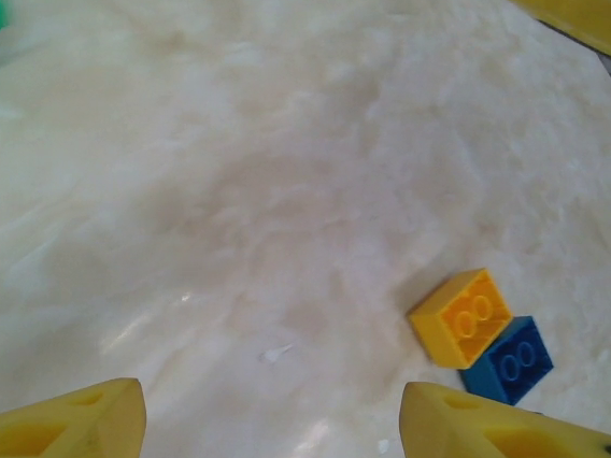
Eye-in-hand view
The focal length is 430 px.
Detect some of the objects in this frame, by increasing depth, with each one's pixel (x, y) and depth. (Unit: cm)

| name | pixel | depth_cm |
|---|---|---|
| yellow object | [462, 318] | 21.7 |
| blue toy brick | [519, 359] | 22.5 |

